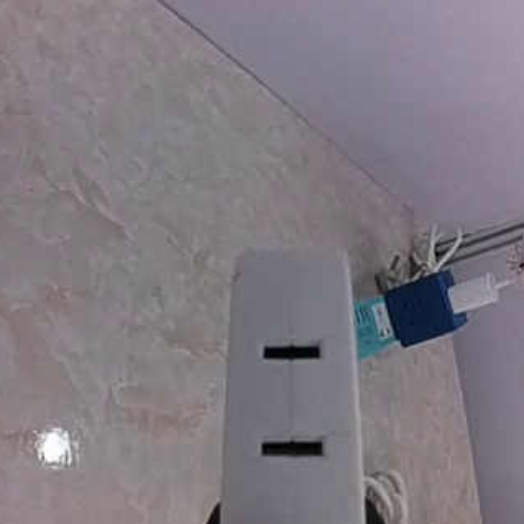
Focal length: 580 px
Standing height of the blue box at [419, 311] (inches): 3.6
